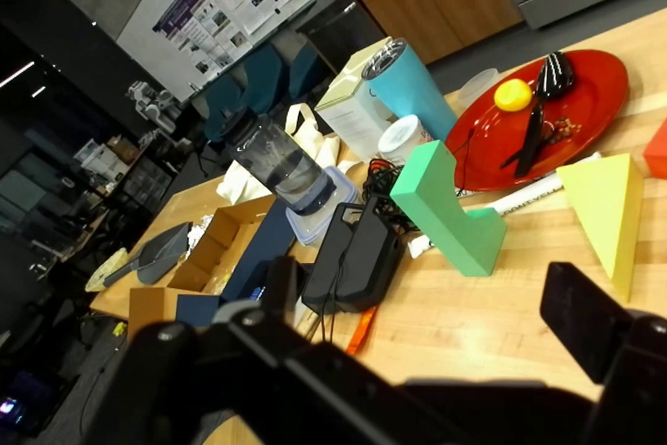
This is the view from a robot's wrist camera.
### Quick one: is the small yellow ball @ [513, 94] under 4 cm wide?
no

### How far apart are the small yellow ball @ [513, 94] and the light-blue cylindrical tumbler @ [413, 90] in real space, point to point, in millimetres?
149

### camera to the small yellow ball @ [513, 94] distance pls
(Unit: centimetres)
66.4

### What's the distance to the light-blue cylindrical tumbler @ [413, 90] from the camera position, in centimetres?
71.7

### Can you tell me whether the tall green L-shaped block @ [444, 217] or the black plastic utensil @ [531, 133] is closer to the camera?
tall green L-shaped block

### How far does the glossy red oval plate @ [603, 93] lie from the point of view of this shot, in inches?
22.2

